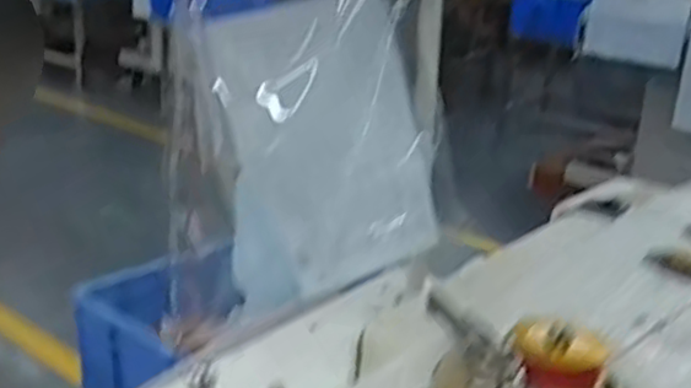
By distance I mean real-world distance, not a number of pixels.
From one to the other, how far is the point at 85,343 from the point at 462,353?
3.008 ft

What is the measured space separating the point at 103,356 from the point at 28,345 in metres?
1.302

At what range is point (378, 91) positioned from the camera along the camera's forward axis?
0.640 m

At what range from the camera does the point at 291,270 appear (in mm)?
599

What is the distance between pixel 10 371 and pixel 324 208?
165.1cm

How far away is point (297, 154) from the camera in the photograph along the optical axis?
2.018 ft

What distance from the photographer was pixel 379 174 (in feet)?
2.126

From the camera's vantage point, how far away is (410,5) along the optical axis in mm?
644

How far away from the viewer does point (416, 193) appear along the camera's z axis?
67.0 cm

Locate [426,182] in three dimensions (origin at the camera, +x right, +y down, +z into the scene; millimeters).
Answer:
(64, -9, 679)

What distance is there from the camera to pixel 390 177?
656 millimetres

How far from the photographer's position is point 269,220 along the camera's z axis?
0.607 meters

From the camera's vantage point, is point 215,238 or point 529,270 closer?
point 529,270

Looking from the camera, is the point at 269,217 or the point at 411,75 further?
the point at 411,75

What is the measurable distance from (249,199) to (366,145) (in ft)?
0.330

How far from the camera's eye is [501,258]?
47.2cm

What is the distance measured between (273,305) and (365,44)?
0.199 m

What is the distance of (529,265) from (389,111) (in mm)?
228

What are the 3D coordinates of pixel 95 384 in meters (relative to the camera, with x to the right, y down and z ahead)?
(-0.312, 0.238, 1.056)

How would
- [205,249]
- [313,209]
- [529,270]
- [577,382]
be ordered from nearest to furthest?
[577,382]
[529,270]
[205,249]
[313,209]

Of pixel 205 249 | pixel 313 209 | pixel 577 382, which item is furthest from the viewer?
pixel 313 209

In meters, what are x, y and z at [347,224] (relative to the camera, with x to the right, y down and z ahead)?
(0.002, 0.022, 0.634)

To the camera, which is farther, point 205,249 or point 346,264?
point 346,264
